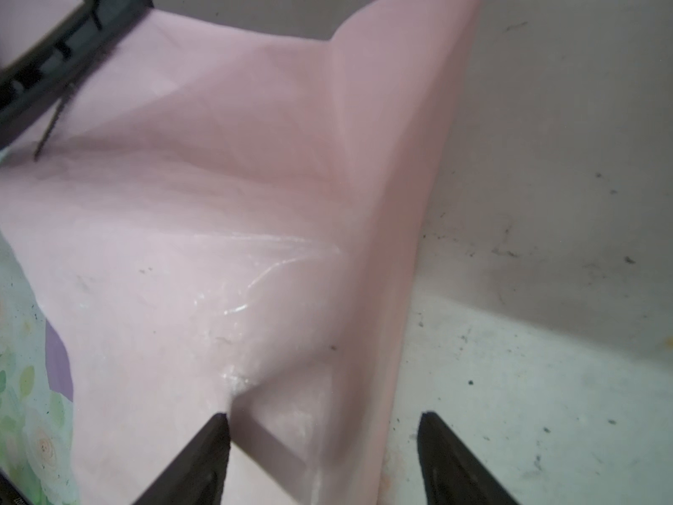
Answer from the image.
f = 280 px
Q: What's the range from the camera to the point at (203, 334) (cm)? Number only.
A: 9.0
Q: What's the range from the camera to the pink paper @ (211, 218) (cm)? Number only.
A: 7.6
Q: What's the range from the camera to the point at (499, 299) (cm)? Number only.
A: 13.0
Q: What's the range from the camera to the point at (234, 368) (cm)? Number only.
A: 9.0
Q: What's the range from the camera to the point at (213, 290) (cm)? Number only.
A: 8.4
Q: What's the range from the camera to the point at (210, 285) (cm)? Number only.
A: 8.4
